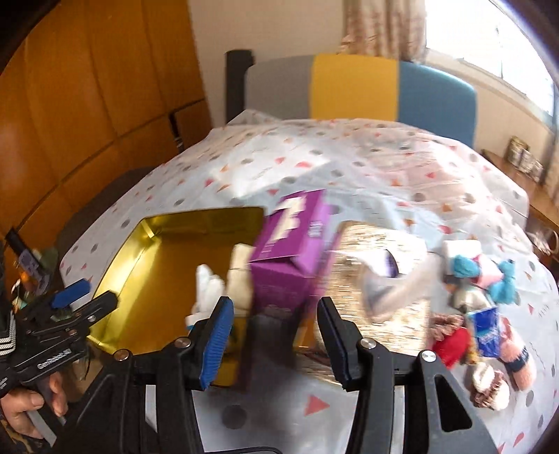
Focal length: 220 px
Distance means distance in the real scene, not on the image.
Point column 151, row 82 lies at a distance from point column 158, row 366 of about 1431 mm.
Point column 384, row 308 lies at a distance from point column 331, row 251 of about 81 mm.
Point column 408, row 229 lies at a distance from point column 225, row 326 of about 383 mm.
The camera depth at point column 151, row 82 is 834 mm.
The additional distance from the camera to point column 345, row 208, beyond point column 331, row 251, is 197 mm.
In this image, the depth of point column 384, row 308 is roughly 152 mm.
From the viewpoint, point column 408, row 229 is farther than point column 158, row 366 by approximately 288 mm.
